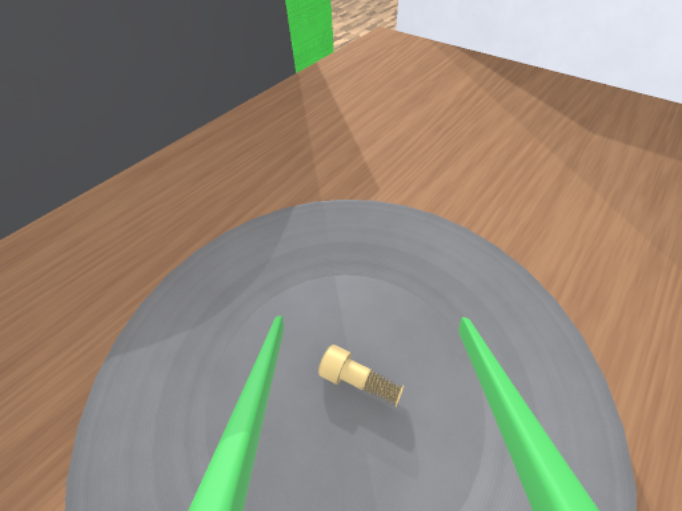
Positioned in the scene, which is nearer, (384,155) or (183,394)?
(183,394)

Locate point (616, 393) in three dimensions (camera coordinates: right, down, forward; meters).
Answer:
(0.151, 0.076, 0.180)

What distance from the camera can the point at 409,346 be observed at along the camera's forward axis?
0.645ft

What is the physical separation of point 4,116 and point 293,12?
1.15m

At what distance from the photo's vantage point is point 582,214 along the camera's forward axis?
25.8cm

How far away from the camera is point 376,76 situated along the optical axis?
15.97 inches

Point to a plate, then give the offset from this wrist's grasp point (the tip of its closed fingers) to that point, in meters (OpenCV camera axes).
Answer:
(342, 431), offset (-0.010, 0.068, 0.056)

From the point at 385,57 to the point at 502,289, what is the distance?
36.9 centimetres

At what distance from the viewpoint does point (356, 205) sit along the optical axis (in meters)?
0.24

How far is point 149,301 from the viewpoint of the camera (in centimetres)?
20.2

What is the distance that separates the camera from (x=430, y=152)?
0.31 meters

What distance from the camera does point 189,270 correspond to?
0.709 ft

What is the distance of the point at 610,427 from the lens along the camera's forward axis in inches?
5.96

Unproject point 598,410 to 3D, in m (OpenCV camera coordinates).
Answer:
(0.123, 0.074, 0.157)

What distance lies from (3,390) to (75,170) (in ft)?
1.27

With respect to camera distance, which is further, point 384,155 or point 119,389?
point 384,155

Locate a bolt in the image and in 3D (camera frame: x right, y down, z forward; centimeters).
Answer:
(356, 374), at (0.8, 6.3, 17.3)

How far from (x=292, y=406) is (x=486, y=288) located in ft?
0.45

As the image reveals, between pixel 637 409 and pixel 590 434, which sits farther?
pixel 637 409
